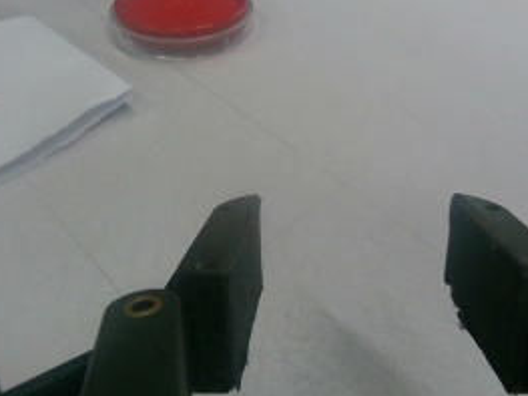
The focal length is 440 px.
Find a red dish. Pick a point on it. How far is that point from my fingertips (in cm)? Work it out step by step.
Where the fingertips would meet: pixel (350, 229), depth ≈ 11.2 cm
Red dish: pixel (179, 13), depth ≈ 24.4 cm
Ahead = object depth - fingertip depth = 24.4 - 11.2 = 13.2 cm
Right of the fingertips ≈ -8.5 cm
Down from the fingertips ≈ -11.4 cm
Distance = √(ahead² + right² + down²) = √(13.2² + (-8.5)² + (-11.4)²) = 19.4 cm
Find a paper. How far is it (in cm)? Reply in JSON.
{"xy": [3, 91], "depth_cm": 19.9}
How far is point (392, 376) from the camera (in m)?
0.13
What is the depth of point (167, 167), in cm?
18.4
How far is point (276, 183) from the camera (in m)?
0.18
